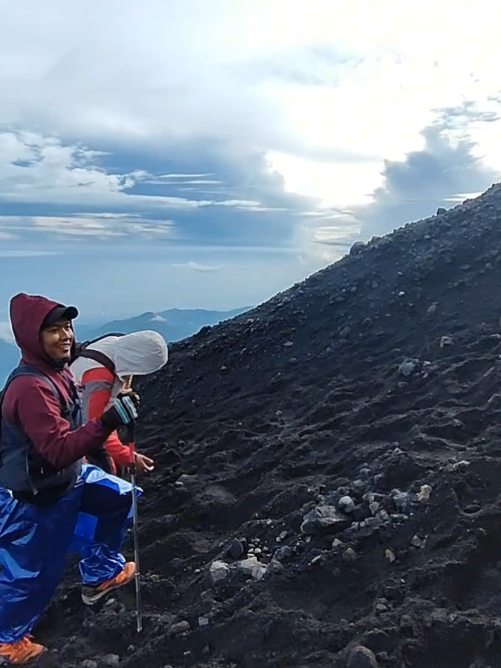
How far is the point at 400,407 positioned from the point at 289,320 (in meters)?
4.55

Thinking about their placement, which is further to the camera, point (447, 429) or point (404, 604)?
point (447, 429)

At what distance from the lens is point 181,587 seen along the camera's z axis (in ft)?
16.1

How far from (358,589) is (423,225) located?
9.45 metres

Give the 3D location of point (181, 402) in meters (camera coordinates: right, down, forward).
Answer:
(-0.98, 0.97, 9.95)

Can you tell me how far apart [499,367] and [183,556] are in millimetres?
3419

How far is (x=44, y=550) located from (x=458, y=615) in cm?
247

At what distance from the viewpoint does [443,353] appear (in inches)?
301

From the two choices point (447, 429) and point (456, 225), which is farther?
point (456, 225)

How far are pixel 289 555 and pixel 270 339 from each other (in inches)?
244

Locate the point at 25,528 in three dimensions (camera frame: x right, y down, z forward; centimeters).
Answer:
(-139, 121, 434)

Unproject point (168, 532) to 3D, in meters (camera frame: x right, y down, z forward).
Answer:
(-0.69, 1.67, 5.89)

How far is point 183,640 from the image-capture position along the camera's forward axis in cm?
419

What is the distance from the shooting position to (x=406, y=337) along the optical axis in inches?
344

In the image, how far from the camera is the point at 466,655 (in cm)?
354

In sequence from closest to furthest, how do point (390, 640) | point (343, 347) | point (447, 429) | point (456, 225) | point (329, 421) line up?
1. point (390, 640)
2. point (447, 429)
3. point (329, 421)
4. point (343, 347)
5. point (456, 225)

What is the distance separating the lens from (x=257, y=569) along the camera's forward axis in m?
4.65

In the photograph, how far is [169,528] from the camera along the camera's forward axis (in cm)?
594

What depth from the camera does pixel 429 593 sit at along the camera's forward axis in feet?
13.0

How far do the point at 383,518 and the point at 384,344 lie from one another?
432 cm

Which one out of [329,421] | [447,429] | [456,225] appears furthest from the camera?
[456,225]

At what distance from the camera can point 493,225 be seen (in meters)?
10.7

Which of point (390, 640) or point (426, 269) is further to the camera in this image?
point (426, 269)
